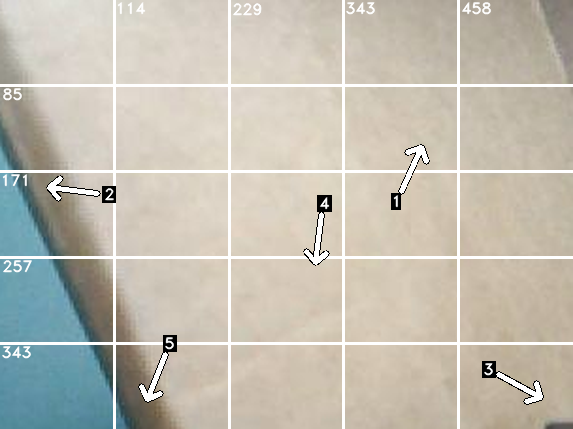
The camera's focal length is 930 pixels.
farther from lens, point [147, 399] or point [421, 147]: point [421, 147]
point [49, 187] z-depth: 91 mm
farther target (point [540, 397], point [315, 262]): point [540, 397]
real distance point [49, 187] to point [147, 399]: 22 mm
